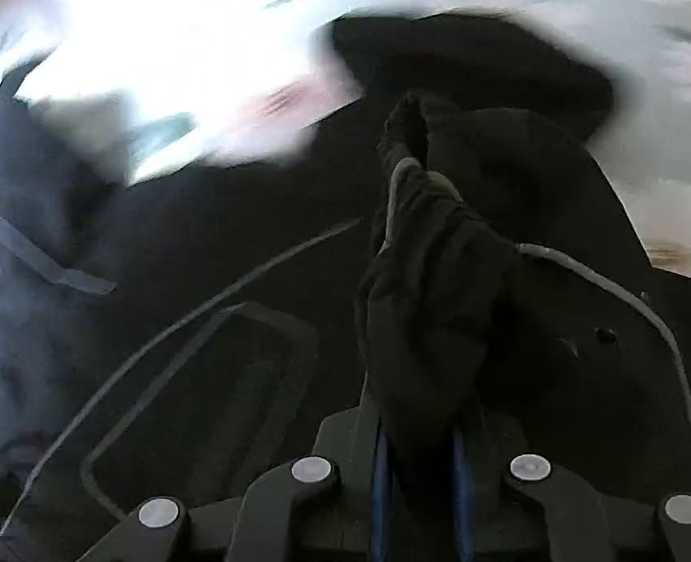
Prompt: Looking at this photo, what's the depth of the point at column 302, row 295?
(A) 49.8 centimetres (B) 22.4 centimetres (C) 33.3 centimetres
Response: C

Prompt: distance between the point at column 212, row 220 and the point at column 412, row 450?
(A) 48.9 centimetres (B) 75.0 centimetres (C) 115.1 centimetres (D) 31.8 centimetres
Response: D

Prompt: Estimate the distance from the camera to the point at column 303, row 26.
(A) 39.3 centimetres (B) 57.5 centimetres
Response: B

Prompt: How distant is the point at column 303, row 26 from the point at column 302, row 295?
(A) 26.8 centimetres (B) 40.9 centimetres (C) 17.6 centimetres
Response: B

Prompt: Range to the point at column 34, row 304?
(A) 20.4 centimetres (B) 33.9 centimetres
Response: B

Prompt: Which object, the point at column 212, row 220 or the point at column 650, row 25, has more distance to the camera?
(A) the point at column 212, row 220 (B) the point at column 650, row 25
Response: B

Prompt: How much distance separates the camera from the point at column 119, row 201?
(A) 18.7 centimetres (B) 40.3 centimetres
Response: B

